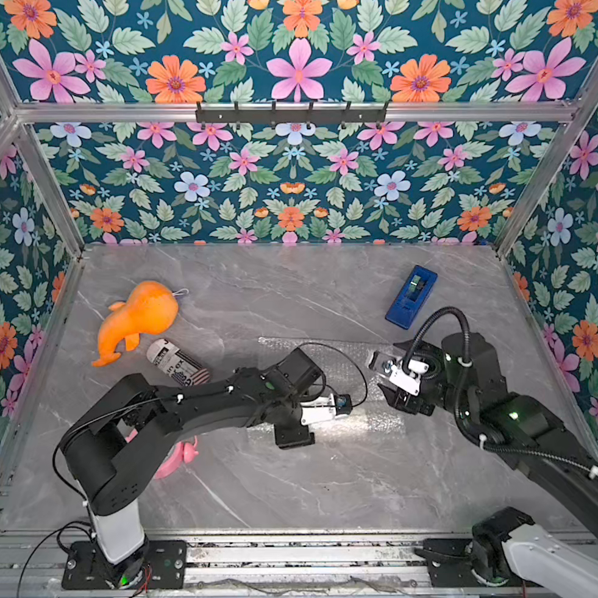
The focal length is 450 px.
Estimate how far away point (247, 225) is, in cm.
121.6
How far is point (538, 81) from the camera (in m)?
0.917
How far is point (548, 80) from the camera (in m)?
0.915
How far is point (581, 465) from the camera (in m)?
0.498
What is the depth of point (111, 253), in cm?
122.7
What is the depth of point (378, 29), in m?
0.836
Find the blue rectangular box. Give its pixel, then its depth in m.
(409, 303), 1.041 m
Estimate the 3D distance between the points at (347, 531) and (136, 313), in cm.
61.3
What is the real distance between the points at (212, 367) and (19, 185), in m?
0.600
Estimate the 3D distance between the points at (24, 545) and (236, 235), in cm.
82.7
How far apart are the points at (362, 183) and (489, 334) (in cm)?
47.9
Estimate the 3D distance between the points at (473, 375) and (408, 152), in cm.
63.1
